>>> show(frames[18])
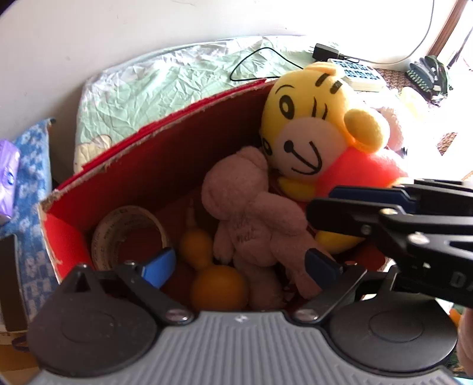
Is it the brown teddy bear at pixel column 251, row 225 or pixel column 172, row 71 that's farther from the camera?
Probably pixel column 172, row 71.
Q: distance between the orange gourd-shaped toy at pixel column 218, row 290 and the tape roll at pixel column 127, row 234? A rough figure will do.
Roughly 5 inches in a straight line.
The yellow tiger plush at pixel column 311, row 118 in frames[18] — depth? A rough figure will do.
It's roughly 6 inches from the lens.
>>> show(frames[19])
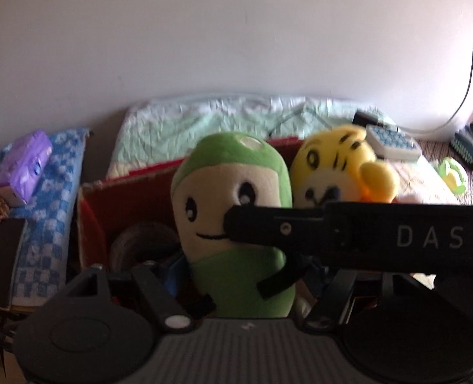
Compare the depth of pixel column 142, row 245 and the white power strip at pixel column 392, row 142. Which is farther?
It would be the white power strip at pixel column 392, row 142.
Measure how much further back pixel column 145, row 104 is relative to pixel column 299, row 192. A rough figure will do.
Roughly 11 inches farther from the camera.
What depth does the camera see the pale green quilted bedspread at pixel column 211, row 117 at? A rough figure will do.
21 inches, roughly.
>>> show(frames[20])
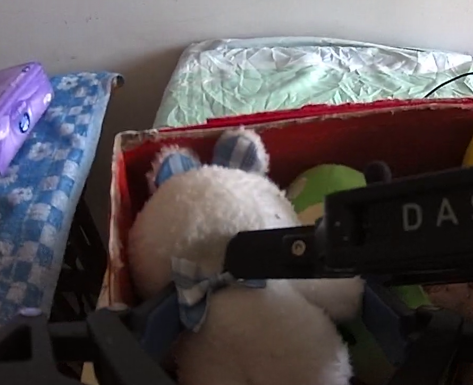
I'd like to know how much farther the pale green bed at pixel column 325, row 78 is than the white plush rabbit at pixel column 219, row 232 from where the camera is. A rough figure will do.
Looks like 14 inches.
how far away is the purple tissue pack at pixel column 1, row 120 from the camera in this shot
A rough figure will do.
15 inches, roughly.
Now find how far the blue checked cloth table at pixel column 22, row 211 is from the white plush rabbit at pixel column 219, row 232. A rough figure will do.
About 12 inches.
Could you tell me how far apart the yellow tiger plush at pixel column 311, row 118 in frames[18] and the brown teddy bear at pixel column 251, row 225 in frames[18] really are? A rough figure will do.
It's about 4 inches.
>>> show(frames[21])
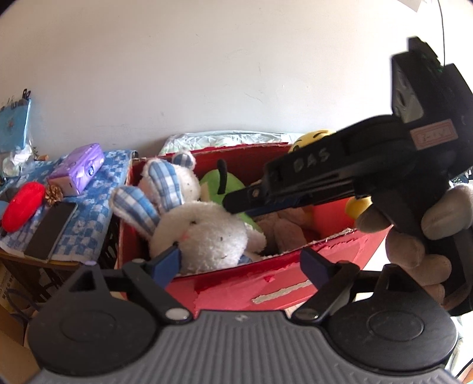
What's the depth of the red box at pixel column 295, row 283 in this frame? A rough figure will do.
The camera is 8 inches from the red box at pixel column 295, row 283.
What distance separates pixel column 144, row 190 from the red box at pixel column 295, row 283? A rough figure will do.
approx 8 inches
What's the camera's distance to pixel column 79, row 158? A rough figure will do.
Maybe 17 inches.
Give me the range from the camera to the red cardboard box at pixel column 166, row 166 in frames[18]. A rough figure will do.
I'd say 8 inches.
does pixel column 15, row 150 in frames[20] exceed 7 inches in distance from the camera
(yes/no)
yes
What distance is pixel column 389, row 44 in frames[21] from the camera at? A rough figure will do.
Somewhere near 21 inches.
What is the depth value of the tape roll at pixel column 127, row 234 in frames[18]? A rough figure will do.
Its depth is about 9 inches.
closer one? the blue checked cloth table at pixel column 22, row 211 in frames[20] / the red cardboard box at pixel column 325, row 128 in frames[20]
The closer one is the red cardboard box.
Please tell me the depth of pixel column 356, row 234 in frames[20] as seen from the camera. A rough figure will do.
It's roughly 3 inches from the lens.
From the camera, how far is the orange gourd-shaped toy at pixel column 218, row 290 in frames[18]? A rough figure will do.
Its depth is about 7 inches.
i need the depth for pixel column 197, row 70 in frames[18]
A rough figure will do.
Maybe 16 inches.
